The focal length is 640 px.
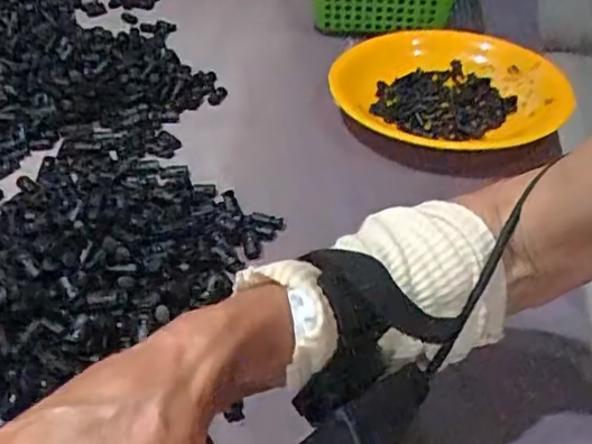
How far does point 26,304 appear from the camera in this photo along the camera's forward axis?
419mm

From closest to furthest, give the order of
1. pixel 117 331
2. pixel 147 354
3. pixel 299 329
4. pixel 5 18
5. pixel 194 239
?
pixel 147 354 < pixel 299 329 < pixel 117 331 < pixel 194 239 < pixel 5 18

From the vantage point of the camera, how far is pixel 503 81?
728 millimetres

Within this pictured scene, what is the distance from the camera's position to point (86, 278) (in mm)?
459

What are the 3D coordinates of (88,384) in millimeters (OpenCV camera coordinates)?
(-66, 52, 203)

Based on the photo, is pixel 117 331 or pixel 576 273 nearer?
pixel 576 273

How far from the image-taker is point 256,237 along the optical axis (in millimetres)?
537

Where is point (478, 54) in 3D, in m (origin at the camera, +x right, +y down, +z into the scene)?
(0.216, -0.199, 0.756)

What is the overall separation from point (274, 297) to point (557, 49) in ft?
5.50

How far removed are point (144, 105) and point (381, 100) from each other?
262 millimetres

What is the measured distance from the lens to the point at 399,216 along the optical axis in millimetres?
329

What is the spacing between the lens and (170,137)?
665 mm

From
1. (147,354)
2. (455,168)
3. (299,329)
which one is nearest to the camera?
(147,354)

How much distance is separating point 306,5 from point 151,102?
1.073ft

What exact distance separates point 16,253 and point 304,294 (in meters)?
0.28

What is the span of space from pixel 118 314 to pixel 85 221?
0.10 m

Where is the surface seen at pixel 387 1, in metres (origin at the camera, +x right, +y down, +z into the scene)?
(0.117, -0.283, 0.815)

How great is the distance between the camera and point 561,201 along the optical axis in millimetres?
301

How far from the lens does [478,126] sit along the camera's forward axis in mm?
672

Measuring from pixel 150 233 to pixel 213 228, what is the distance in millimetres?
52

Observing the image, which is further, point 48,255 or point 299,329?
point 48,255

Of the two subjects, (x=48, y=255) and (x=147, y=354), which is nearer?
(x=147, y=354)

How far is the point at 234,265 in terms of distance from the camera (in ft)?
1.67
